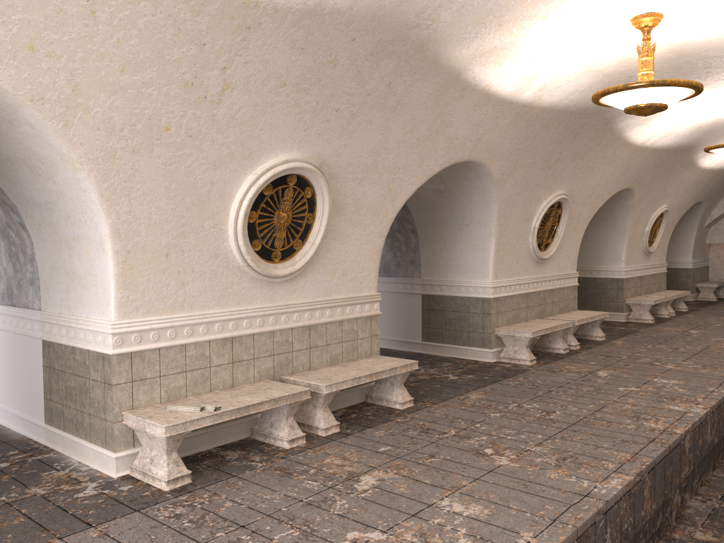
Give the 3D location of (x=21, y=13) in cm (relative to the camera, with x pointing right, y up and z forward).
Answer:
(-196, 149, 361)

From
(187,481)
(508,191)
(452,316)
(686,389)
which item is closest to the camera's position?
(187,481)

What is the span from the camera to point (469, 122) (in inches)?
287

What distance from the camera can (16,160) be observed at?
4.86 metres

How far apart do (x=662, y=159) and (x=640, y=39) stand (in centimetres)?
632

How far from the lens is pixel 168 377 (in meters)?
5.29

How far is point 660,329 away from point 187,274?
1069 cm

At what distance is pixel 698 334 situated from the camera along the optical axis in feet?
39.7

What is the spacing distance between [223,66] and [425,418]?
12.9 feet

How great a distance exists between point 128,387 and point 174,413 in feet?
1.49

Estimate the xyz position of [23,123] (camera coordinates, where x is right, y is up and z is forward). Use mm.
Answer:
(-2281, 999, 4227)

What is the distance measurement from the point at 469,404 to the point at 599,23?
4.20 metres

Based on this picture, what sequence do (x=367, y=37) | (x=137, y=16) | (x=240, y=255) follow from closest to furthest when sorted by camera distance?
(x=137, y=16), (x=367, y=37), (x=240, y=255)

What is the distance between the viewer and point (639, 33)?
6.60 meters

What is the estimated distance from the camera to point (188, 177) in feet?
16.7

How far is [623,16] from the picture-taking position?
6098mm

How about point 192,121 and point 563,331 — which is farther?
point 563,331

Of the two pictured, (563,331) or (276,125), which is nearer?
(276,125)

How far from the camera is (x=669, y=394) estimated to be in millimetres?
7392

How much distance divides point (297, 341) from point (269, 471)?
5.41ft

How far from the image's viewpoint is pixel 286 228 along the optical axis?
19.9 ft

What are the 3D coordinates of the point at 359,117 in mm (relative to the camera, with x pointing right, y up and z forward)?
(-24, 1483, 6048)

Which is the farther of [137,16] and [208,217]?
[208,217]
